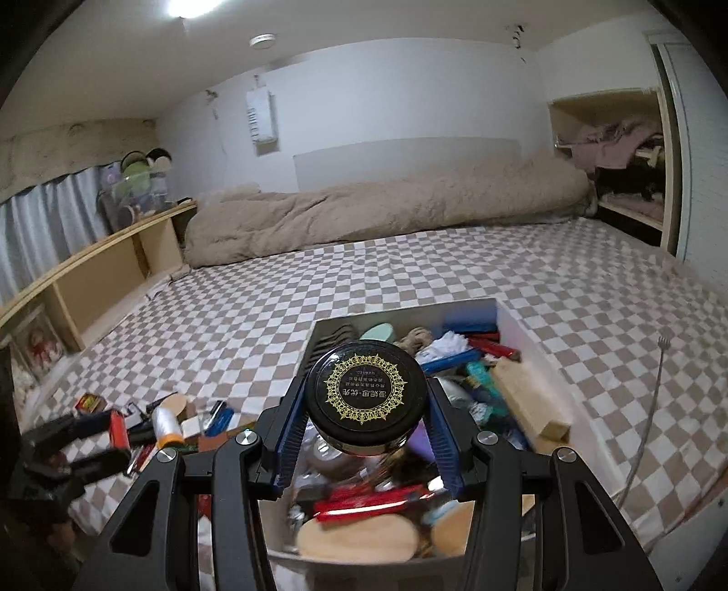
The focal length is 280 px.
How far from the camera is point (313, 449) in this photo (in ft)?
0.70

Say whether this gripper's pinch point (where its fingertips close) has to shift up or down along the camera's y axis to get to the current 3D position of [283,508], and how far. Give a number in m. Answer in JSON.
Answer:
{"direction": "down", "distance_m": 0.128}

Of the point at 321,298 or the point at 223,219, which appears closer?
the point at 321,298

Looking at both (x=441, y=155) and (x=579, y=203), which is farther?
(x=441, y=155)

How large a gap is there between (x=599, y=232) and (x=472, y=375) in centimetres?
102.9

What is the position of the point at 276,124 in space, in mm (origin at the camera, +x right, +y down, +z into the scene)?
(-448, -935, 1114)

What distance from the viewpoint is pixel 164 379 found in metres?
0.48

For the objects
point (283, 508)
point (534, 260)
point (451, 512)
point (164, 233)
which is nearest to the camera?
point (451, 512)

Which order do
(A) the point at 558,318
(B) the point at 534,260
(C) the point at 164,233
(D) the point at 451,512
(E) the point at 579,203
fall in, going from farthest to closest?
(C) the point at 164,233 > (E) the point at 579,203 > (B) the point at 534,260 > (A) the point at 558,318 > (D) the point at 451,512

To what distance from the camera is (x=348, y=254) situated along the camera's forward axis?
95.6cm

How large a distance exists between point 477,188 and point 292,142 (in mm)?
898

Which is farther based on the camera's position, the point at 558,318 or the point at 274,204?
the point at 274,204

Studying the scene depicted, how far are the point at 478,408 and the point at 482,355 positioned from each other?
0.09m

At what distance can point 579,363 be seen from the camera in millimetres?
344

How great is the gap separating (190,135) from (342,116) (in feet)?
2.85

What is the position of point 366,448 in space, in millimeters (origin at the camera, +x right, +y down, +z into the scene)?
(0, 50, 96)

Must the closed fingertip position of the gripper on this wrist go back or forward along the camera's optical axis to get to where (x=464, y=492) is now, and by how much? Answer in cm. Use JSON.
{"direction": "back", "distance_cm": 6.6}

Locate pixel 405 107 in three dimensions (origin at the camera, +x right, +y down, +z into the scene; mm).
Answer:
(185, -983, 1072)

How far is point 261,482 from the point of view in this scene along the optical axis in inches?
2.48

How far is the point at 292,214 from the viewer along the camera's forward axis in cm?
112.6

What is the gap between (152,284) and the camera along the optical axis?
97.3cm

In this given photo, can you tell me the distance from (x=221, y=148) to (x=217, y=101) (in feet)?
0.97

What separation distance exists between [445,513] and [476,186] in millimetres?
1097

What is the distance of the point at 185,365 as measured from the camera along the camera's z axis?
0.53 metres

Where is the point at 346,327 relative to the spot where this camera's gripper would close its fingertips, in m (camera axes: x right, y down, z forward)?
(-0.027, -0.018, 0.230)

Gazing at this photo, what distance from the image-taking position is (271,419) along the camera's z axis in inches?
3.40

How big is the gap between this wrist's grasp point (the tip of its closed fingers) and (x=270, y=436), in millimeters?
60
